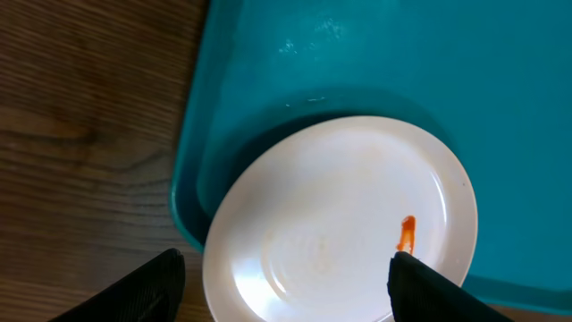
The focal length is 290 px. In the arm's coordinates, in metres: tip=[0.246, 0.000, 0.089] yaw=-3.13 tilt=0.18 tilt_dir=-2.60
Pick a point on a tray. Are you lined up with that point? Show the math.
Tray: pixel (453, 66)
Going straight down, the gripper lands at: (265, 173)
Offset right in the image: about 0.120 m
Offset up in the image: about 0.059 m
Image right, in the arm's axes = (cos(yaw), sin(yaw)) = (cos(-3.13), sin(-3.13)) = (-1.000, -0.012)
Image up, in the arm's axes = (-sin(yaw), cos(yaw)) = (0.012, -1.000)
Move = offset right * image right + offset up * image up = 0.120 * (-1.000, -0.012) + 0.059 * (0.012, -1.000) = (-0.119, -0.060) m
Target = tip + move = (0.246, 0.000) + (-0.119, -0.060) = (0.127, -0.060) m
Distance to move = sqrt((-0.119)^2 + (-0.060)^2) = 0.133 m
Lined up (within 0.02 m)? 0.133 >= 0.02, so no
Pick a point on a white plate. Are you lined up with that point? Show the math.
White plate: pixel (318, 202)
Going straight down, the gripper lands at: (265, 173)
Offset right in the image: about 0.035 m
Offset up in the image: about -0.026 m
Image right, in the arm's axes = (cos(yaw), sin(yaw)) = (cos(-3.13), sin(-3.13)) = (-1.000, -0.012)
Image up, in the arm's axes = (-sin(yaw), cos(yaw)) = (0.012, -1.000)
Move = offset right * image right + offset up * image up = 0.035 * (-1.000, -0.012) + (-0.026) * (0.012, -1.000) = (-0.035, 0.026) m
Target = tip + move = (0.246, 0.000) + (-0.035, 0.026) = (0.211, 0.026) m
Distance to move = sqrt((-0.035)^2 + 0.026^2) = 0.044 m
Lined up (within 0.02 m)? 0.044 >= 0.02, so no
